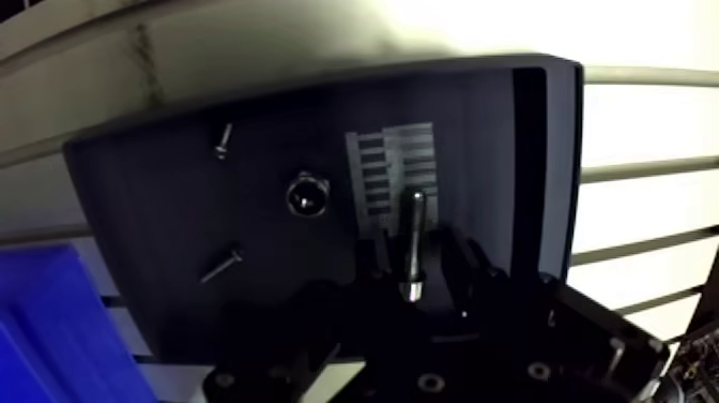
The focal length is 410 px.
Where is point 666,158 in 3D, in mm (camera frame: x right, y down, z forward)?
(174, -26, 170)

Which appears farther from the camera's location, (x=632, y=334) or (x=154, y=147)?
(x=154, y=147)

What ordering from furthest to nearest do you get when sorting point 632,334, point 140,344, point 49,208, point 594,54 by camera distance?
1. point 140,344
2. point 49,208
3. point 594,54
4. point 632,334

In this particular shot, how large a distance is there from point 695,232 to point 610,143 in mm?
116

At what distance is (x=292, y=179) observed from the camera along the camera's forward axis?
17.3 centimetres

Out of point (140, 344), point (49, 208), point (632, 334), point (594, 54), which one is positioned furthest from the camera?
point (140, 344)

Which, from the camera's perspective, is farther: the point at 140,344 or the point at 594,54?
the point at 140,344

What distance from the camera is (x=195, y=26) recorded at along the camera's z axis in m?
0.151

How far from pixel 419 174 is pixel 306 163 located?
0.048m

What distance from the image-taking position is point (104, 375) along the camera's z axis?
0.201 m

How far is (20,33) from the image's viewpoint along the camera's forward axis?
0.481ft

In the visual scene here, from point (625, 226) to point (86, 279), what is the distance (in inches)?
12.20

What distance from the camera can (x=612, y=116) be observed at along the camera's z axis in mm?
163

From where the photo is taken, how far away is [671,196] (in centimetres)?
18.1

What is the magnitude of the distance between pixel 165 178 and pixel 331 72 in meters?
0.087

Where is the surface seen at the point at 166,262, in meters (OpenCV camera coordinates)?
(-0.089, 0.028, 0.192)

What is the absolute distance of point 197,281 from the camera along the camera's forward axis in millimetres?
197

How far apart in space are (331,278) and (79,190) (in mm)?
123

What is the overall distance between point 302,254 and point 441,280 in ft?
0.224

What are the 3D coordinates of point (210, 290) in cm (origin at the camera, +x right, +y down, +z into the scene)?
(-6.8, 4.4, 19.9)

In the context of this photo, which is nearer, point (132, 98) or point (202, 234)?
point (132, 98)

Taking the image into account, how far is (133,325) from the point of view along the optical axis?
0.737 ft

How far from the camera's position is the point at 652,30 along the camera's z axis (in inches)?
5.62
